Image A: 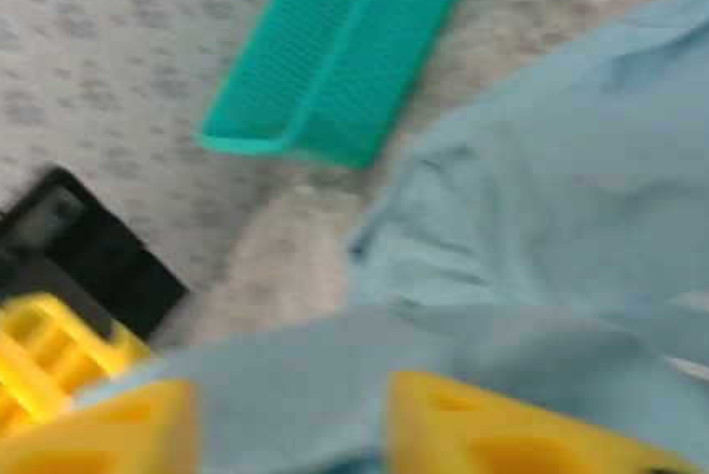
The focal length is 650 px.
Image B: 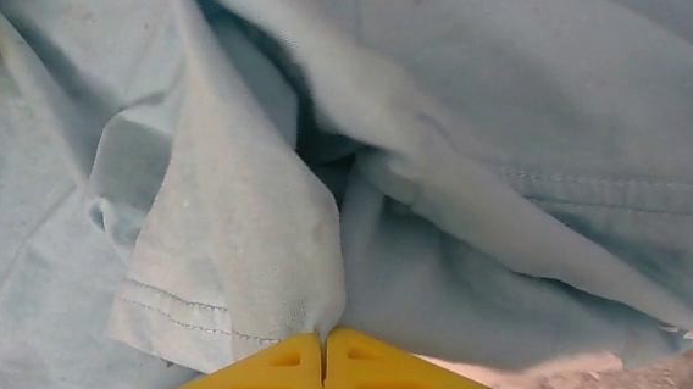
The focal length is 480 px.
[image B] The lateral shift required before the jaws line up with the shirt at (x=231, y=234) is 0.8 inches left.
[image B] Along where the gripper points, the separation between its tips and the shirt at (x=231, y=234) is 1.1 inches.
